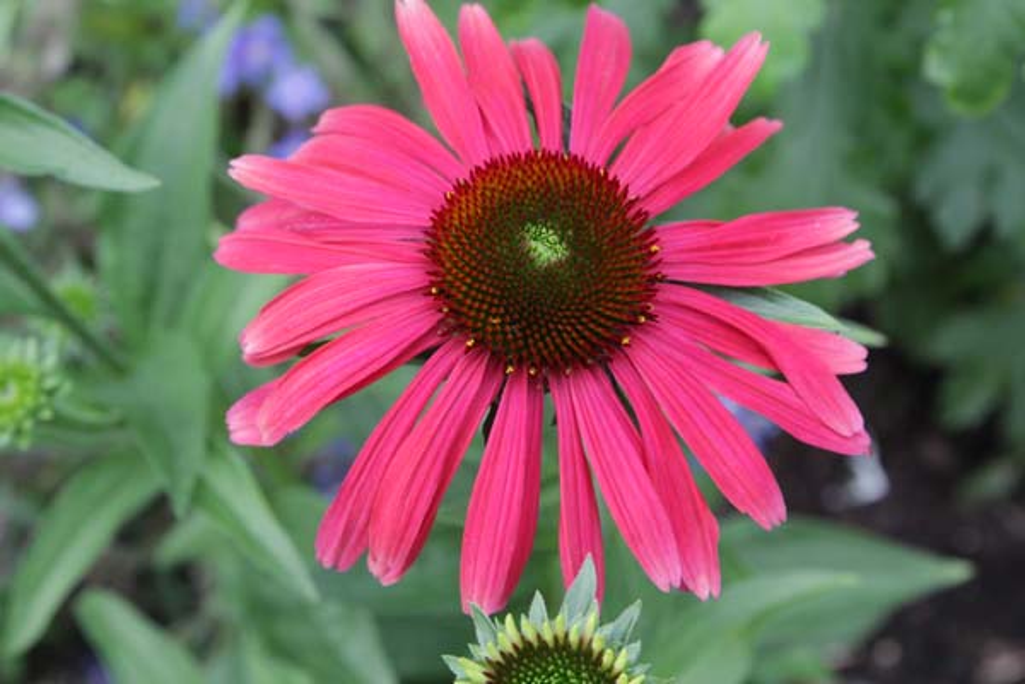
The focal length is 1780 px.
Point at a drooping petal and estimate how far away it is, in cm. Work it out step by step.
Position in the image: (504, 498)
Endpoints: (484, 611), (527, 373)
Apparent size = √((527 − 484)² + (611 − 373)²) = 242 px
Physical size ≈ 3.2 cm
Distance = focal length × physical size / apparent size = 1780 × 3.2 / 242 = 23.5 cm
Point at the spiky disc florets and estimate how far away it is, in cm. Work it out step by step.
Position in the image: (542, 260)
Endpoints: (438, 211), (646, 308)
Apparent size = √((646 − 438)² + (308 − 211)²) = 230 px
Physical size ≈ 3.3 cm
Distance = focal length × physical size / apparent size = 1780 × 3.3 / 230 = 25.5 cm
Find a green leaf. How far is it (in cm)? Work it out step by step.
Position in the image: (183, 199)
Endpoints: (132, 339), (238, 7)
Apparent size = √((238 − 132)² + (339 − 7)²) = 349 px
Physical size ≈ 6.1 cm
Distance = focal length × physical size / apparent size = 1780 × 6.1 / 349 = 31.1 cm
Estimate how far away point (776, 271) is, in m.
0.244
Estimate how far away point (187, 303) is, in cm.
31.4
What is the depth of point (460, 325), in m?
0.253
